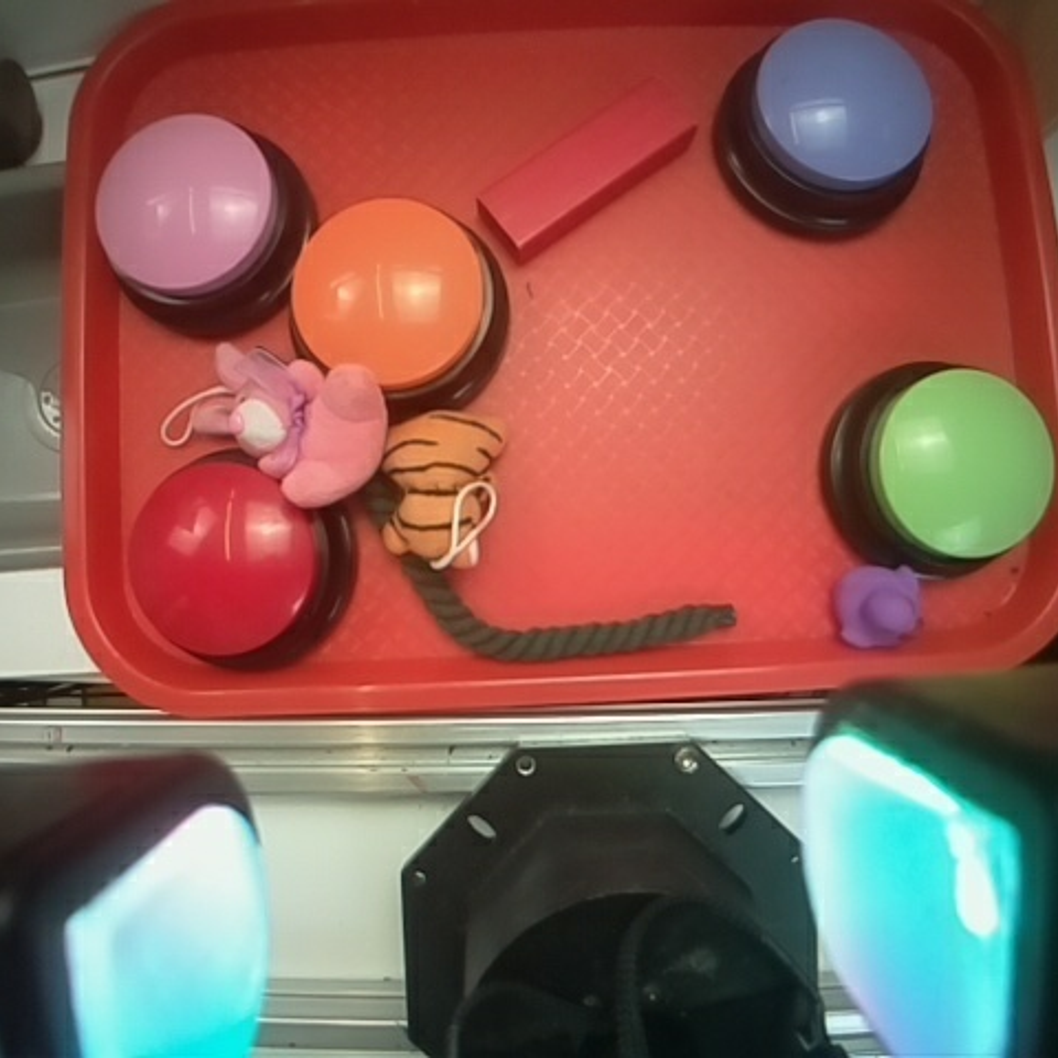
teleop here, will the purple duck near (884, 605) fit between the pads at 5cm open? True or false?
True
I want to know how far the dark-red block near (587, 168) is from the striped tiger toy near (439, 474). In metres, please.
0.146m
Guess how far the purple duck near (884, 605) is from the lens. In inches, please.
11.2in
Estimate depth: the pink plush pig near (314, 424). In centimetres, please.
26.1cm
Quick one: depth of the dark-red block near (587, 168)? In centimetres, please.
29.9cm
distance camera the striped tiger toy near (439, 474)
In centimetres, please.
27.1cm
